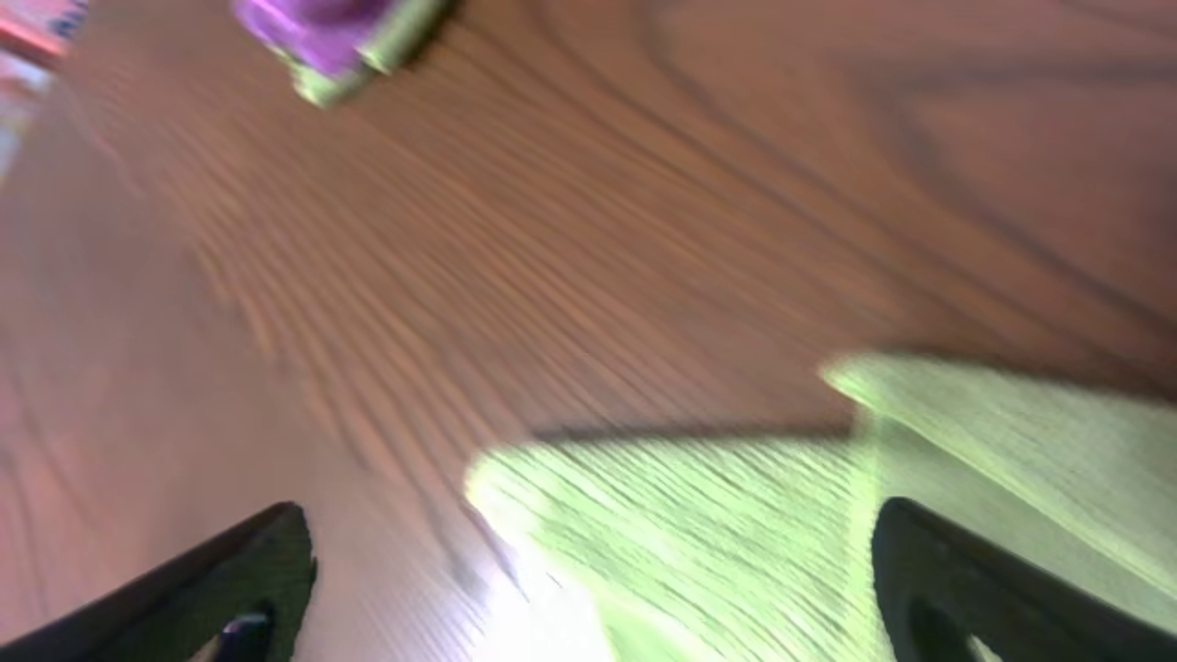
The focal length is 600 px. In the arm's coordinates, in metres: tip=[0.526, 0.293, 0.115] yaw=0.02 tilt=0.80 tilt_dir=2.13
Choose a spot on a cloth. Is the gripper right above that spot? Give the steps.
Cloth: pixel (705, 532)
Where the gripper would land: (752, 507)
Gap right in the picture ≈ -0.017 m
Gap up in the picture ≈ -0.009 m
Picture right, in the arm's axes = (cos(yaw), sin(yaw)) = (cos(0.02), sin(0.02)) = (1.000, 0.020)
Picture up, in the arm's axes = (-sin(yaw), cos(yaw)) = (-0.020, 1.000)
Move = gap right × picture right + gap up × picture up = -0.017 × (1.000, 0.020) + (-0.009) × (-0.020, 1.000) = (-0.017, -0.009) m
New position = tip + move = (0.526, 0.293) + (-0.017, -0.009) = (0.509, 0.284) m
Length of the move = √((-0.017)² + (-0.009)²) = 0.019 m
Lined up (within 0.02 m)? 0.019 < 0.02, so yes
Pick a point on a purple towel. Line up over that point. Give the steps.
Purple towel: pixel (317, 28)
Where the gripper would land: (752, 507)
Gap right in the picture ≈ -0.197 m
Gap up in the picture ≈ 0.231 m
Picture right, in the arm's axes = (cos(yaw), sin(yaw)) = (cos(0.02), sin(0.02)) = (1.000, 0.020)
Picture up, in the arm's axes = (-sin(yaw), cos(yaw)) = (-0.020, 1.000)
Move = gap right × picture right + gap up × picture up = -0.197 × (1.000, 0.020) + 0.231 × (-0.020, 1.000) = (-0.202, 0.227) m
New position = tip + move = (0.526, 0.293) + (-0.202, 0.227) = (0.324, 0.520) m
Length of the move = √((-0.202)² + 0.227²) = 0.304 m
Lined up before the move (within 0.02 m)? 0.304 ≥ 0.02, so no
